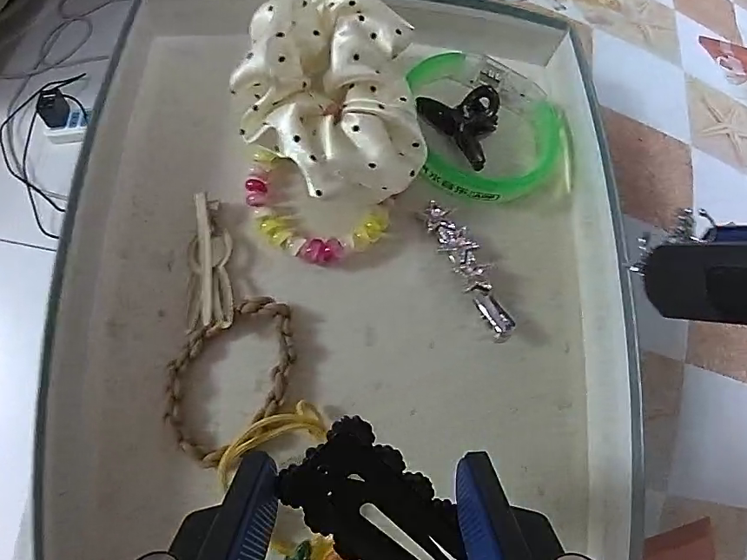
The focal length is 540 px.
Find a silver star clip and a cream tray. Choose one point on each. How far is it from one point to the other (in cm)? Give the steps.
Silver star clip: at (466, 270), depth ≈ 21.2 cm
Cream tray: at (536, 361), depth ≈ 21.5 cm
Gap across the image ≈ 4.8 cm
Depth gap = 21.5 - 21.2 = 0.3 cm
Total distance = √(gap across the image² + depth gap²) = √(4.8² + 0.3²) = 4.8 cm
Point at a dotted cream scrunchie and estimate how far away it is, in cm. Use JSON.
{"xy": [327, 88], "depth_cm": 19.3}
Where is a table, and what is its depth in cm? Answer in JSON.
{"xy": [730, 126], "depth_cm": 26.8}
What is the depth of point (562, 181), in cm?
23.7
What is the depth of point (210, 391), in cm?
19.4
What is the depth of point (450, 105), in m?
0.23
